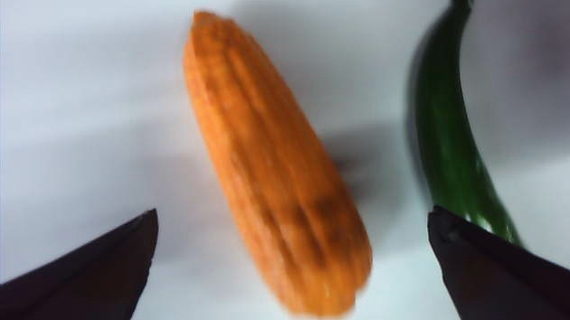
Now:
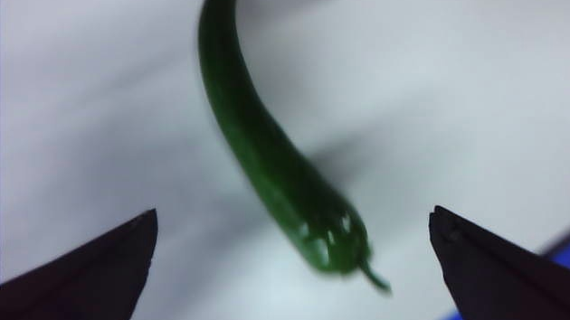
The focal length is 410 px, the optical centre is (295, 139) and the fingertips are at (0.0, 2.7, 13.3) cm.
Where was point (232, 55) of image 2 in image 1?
[453, 88]
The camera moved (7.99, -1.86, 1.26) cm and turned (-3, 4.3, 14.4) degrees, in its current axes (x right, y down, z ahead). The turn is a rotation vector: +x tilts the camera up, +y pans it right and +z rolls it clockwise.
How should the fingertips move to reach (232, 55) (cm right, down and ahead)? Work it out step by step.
Match in image 1: (453, 88)
Lens distortion: small
Corrected for the turn = (453, 88) rotated by (3, -4.3, -14.4) degrees = (400, 34)
Shift in x = 400 - 232 = 168 px
Pixels from centre = 400 - 295 = 105 px
Depth = (focal length * move right - pixels from centre * move ahead) / shift = (410 * 7.99 - 105 * 1.26) / 168 = (3275.9 - 132.3) / 168 = 3143.6 / 168 = 18.7 cm
Right of the camera = (x - centre x) * depth / focal length = (232 - 295) * 18.7 / 410 = -2.9 cm
Down from the camera = (y - centre y) * depth / focal length = (55 - 139) * 18.7 / 410 = -3.8 cm
From the fingertips = (right, down, depth) - fingertips = (-2.9, -3.8, 18.7) - (0.0, 2.7, 13.3) = (-2.9, -6.5, 5.4) cm
Between the fingers? no
